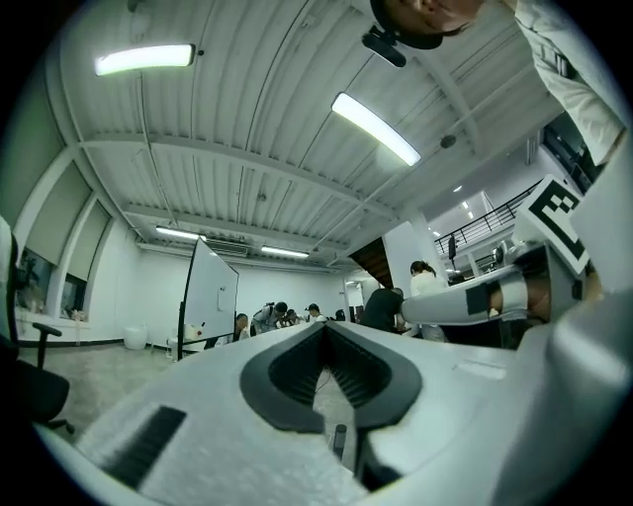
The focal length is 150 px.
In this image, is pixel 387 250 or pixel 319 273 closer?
pixel 387 250

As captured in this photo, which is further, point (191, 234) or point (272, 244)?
point (272, 244)

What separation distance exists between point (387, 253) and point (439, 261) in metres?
1.21

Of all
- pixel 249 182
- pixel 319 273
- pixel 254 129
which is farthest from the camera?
pixel 319 273

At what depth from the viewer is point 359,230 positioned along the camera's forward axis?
138.98 inches

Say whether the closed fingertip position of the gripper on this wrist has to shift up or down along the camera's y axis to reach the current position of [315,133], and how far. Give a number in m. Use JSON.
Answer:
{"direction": "up", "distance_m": 1.403}

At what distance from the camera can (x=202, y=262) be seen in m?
1.14

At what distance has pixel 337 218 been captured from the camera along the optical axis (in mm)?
3027

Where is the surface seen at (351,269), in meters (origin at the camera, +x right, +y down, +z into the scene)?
(1.027, 0.637, 5.078)

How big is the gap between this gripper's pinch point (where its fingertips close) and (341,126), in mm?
1950

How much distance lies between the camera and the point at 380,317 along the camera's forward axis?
1.41m

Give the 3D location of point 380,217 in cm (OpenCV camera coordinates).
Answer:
(126.3, -71.6, 307.5)

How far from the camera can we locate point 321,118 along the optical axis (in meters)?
1.29

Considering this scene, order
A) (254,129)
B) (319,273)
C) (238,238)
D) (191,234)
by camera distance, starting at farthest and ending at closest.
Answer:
(319,273) > (238,238) > (191,234) > (254,129)

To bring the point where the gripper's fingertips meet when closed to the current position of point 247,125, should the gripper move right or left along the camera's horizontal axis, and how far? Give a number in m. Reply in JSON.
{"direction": "left", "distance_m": 0.822}

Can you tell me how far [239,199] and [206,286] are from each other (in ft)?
5.40

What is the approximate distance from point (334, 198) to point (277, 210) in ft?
3.53

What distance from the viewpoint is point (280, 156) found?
5.544ft

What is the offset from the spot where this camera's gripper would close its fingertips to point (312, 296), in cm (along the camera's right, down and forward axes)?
(-32.1, 142.6, 454.9)

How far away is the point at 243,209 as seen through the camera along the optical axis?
2.50 m

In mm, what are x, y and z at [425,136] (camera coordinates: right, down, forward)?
(1337, -1473, 1410)

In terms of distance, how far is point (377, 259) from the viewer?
4122 mm

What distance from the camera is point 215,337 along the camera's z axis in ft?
4.07

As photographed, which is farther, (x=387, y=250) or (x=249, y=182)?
(x=387, y=250)

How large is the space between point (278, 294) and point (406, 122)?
459.4 centimetres

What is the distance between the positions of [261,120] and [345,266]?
4.54m

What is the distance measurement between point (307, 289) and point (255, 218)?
2777 mm
